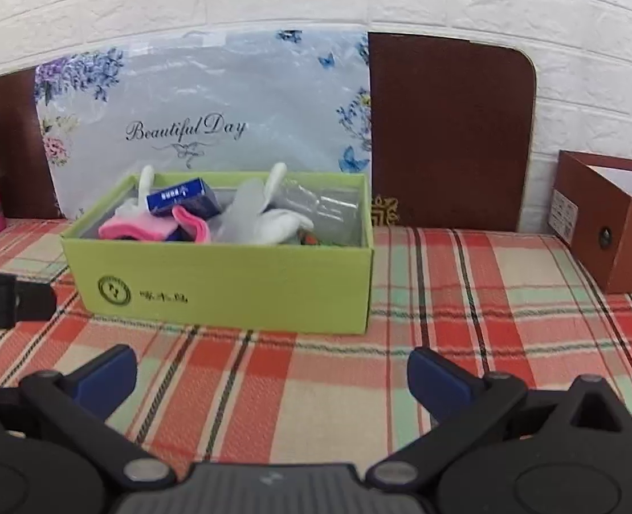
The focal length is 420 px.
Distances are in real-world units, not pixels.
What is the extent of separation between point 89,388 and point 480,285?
39.5 cm

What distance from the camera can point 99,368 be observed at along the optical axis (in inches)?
3.77

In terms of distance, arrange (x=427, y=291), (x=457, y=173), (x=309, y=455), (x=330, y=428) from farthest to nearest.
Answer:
(x=457, y=173)
(x=427, y=291)
(x=330, y=428)
(x=309, y=455)

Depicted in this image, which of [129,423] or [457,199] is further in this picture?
[457,199]

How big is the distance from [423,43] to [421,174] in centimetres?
16.2

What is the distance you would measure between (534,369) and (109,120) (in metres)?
0.58

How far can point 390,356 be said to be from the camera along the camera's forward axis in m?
0.34

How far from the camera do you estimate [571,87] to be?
0.45 metres

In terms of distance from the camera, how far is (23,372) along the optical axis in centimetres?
30.1

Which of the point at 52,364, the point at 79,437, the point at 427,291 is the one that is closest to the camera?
the point at 79,437

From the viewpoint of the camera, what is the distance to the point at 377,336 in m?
0.36

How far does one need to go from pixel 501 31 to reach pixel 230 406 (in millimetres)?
506

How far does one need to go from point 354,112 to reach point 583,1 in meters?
0.36

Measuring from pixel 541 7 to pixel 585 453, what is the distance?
0.55 metres

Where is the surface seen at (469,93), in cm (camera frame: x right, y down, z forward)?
(18.8, -19.2, 45.9)

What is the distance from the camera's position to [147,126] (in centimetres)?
51.3

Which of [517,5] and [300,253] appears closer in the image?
[300,253]

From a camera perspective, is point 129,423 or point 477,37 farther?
point 477,37

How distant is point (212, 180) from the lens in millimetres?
459

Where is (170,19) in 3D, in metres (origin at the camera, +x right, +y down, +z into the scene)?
(-0.182, -0.309, 0.465)

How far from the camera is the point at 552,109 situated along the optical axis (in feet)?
1.55

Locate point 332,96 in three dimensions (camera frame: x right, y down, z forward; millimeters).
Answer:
(22, -189, 478)

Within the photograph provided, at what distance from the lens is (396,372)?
32.4cm
